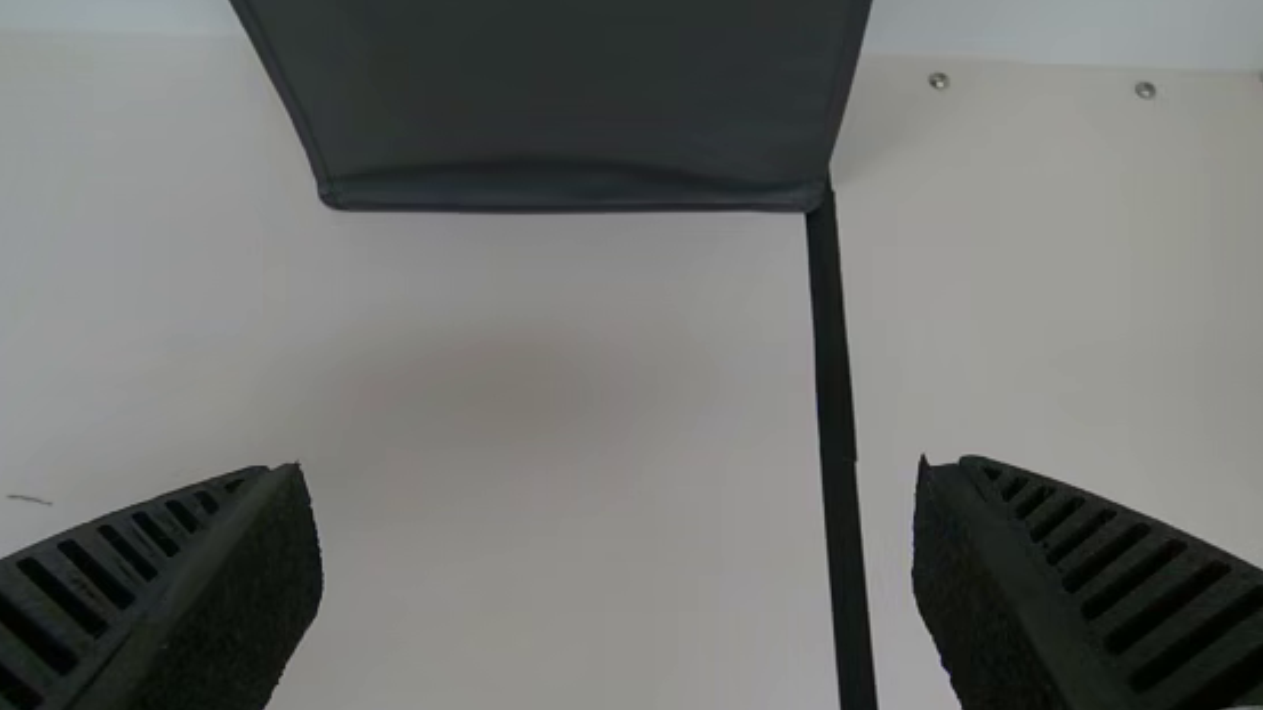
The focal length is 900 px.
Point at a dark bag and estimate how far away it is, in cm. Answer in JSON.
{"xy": [533, 46], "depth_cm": 41.6}
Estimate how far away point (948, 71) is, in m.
0.595
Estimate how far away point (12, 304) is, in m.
0.489
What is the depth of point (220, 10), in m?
0.562
